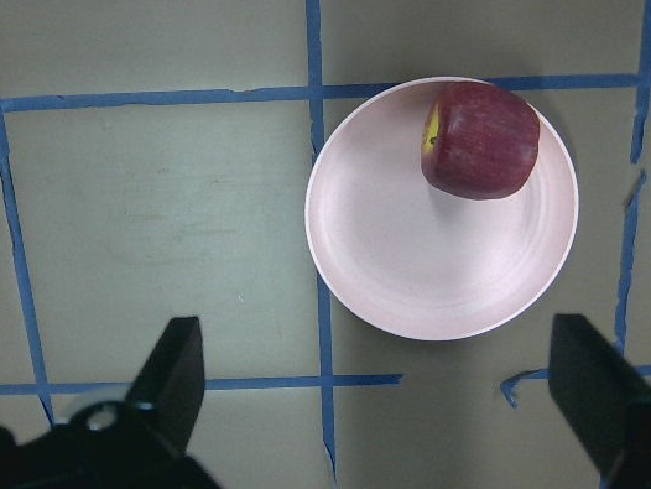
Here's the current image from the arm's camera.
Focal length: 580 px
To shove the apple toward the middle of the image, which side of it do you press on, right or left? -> Right
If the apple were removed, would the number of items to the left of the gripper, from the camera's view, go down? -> No
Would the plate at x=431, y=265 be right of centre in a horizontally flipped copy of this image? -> No
